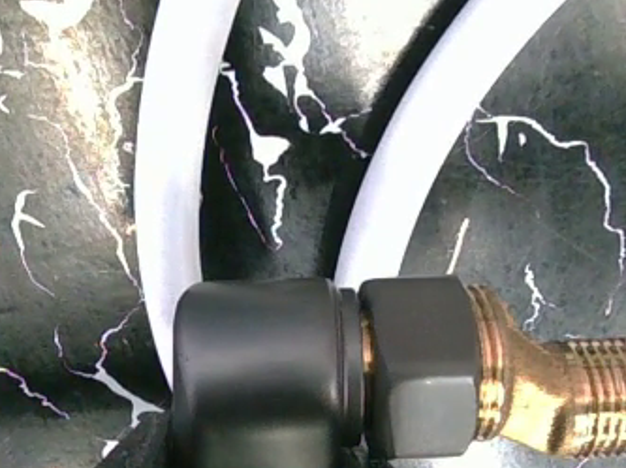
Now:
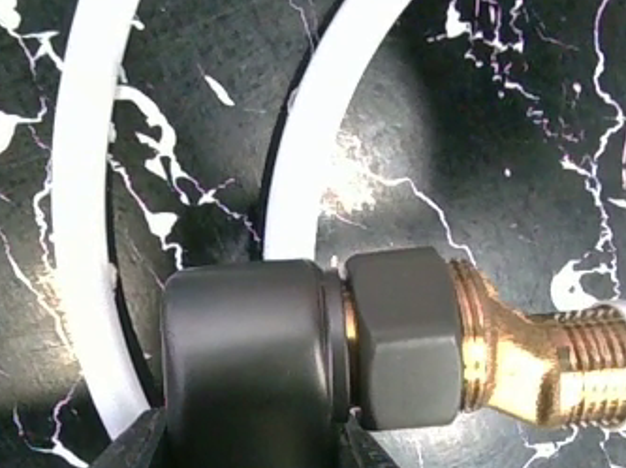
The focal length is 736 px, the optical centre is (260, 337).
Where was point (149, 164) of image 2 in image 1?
[268, 73]
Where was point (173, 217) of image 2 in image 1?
[285, 143]
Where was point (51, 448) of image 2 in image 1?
[93, 373]
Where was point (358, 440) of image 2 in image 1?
on the gripper
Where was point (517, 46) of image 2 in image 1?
out of view
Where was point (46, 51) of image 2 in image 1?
out of view
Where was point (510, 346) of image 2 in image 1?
moved
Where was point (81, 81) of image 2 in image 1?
out of view
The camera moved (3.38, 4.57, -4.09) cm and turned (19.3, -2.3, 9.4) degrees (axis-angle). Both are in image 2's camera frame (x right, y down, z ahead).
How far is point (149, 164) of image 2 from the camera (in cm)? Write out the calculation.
Match in image 1: (268, 73)
Lens distortion: small
Corrected for the turn = (268, 73) rotated by (-19.3, 2.3, -9.4) degrees = (275, 330)
Parallax in y = 330 − 164 = 166 px
Pixels from centre = 330 − 337 = -7 px
Depth = (focal length × move down − pixels from centre × move ahead) / parallax = (736 × 4.57 − (-7) × (-4.09)) / 166 = (3363.52 − 28.63) / 166 = 3334.89 / 166 = 20.1 cm
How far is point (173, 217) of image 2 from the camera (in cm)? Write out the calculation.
Match in image 1: (285, 143)
Lens distortion: small
Corrected for the turn = (285, 143) rotated by (-19.3, 2.3, -9.4) degrees = (303, 390)
Parallax in y = 390 − 217 = 173 px
Pixels from centre = 390 − 337 = 53 px
Depth = (focal length × move down − pixels from centre × move ahead) / parallax = (736 × 4.57 − 53 × (-4.09)) / 173 = (3363.52 − (-216.77)) / 173 = 3580.29 / 173 = 20.7 cm
